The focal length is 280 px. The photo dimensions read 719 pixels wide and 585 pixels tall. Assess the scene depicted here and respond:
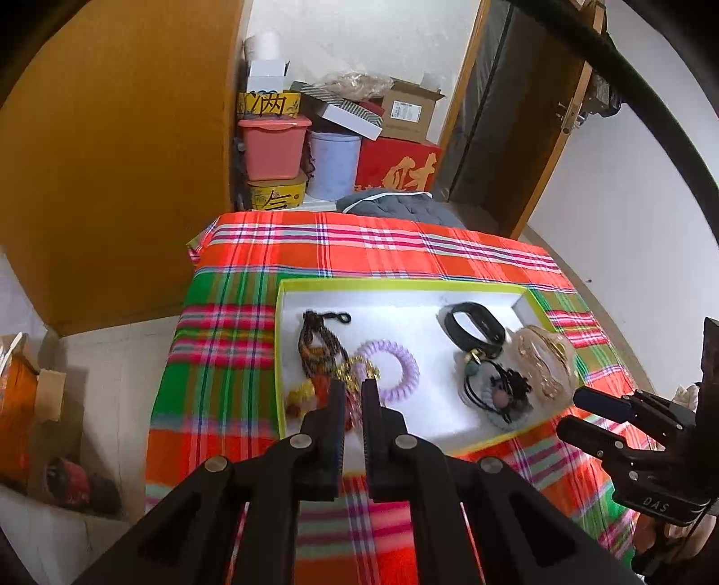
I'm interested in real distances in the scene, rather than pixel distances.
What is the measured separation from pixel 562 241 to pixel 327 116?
171.9 cm

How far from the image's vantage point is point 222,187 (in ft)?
1.759

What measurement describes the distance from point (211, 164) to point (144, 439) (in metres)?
0.706

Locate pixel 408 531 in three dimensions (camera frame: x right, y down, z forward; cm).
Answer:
(3.4, 14.1, 13.7)

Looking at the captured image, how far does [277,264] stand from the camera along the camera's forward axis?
278 mm

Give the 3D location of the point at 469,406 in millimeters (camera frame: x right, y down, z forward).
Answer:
(94, 76, 207)

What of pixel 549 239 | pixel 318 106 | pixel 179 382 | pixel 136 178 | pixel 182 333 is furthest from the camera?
pixel 549 239

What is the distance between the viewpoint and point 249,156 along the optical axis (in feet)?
2.271

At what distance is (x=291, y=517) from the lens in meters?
0.046

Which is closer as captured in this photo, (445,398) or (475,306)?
(445,398)

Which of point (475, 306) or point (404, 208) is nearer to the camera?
point (475, 306)

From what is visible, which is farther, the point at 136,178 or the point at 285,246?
the point at 136,178

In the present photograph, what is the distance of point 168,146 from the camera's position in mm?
399

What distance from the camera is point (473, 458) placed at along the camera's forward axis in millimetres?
177

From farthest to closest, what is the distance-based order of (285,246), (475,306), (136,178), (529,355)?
1. (136,178)
2. (285,246)
3. (475,306)
4. (529,355)

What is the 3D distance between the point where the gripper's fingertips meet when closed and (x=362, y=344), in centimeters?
9.9

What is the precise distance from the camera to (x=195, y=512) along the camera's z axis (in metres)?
0.045

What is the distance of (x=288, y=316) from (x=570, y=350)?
27.1cm

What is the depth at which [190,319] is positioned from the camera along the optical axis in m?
0.213

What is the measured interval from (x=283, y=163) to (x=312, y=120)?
18.3cm

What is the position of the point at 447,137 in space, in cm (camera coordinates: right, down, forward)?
(45.8, -88.7, 112.6)

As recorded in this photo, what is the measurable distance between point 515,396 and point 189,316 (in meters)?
0.292

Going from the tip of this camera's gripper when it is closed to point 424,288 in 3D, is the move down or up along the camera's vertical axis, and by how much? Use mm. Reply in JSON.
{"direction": "up", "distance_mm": 60}

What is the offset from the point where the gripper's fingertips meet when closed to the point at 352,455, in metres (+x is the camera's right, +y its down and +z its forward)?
(-0.002, 0.058, 0.035)

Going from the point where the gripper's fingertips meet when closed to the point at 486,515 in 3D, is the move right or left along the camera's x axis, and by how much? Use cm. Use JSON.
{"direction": "right", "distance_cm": 3.0}

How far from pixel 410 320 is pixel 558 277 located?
350mm

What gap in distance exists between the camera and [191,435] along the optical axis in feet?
0.494
